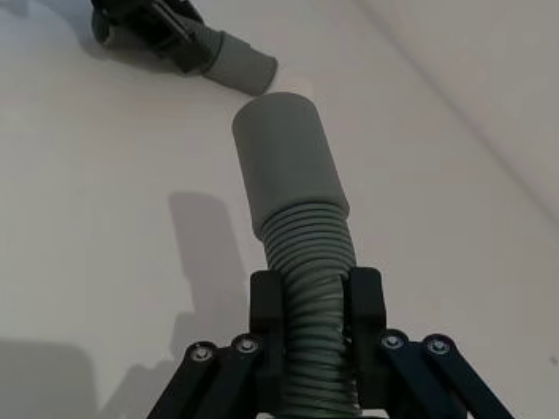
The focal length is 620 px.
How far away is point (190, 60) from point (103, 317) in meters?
0.198

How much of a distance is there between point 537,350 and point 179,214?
0.882ft

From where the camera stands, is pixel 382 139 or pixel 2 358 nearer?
pixel 2 358

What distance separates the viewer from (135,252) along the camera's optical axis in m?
0.270

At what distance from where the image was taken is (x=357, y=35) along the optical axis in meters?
0.623

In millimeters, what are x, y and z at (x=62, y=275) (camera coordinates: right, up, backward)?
(-84, -26, -243)

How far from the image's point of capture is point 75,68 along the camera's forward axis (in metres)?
0.335

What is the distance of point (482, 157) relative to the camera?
0.578 meters

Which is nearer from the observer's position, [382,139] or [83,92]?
[83,92]

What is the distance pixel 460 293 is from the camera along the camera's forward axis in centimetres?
41.9

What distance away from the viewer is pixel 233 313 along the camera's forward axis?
27.9 cm

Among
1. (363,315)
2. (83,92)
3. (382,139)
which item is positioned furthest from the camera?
(382,139)

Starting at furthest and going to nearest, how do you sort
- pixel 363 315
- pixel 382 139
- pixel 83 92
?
1. pixel 382 139
2. pixel 83 92
3. pixel 363 315

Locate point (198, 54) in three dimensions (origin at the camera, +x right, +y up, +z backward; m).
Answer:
(-0.050, 0.096, -0.385)

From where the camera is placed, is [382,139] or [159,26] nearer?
[159,26]

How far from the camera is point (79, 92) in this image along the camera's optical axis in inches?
12.75

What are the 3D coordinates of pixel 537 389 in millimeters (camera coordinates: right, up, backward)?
(163, -114, -389)

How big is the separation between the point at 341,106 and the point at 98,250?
30.1 centimetres

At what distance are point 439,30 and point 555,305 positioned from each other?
14.14 inches

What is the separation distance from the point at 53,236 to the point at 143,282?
4.1cm

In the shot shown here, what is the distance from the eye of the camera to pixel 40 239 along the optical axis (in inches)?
9.80

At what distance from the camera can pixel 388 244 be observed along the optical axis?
0.416 m

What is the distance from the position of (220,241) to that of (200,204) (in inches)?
0.91
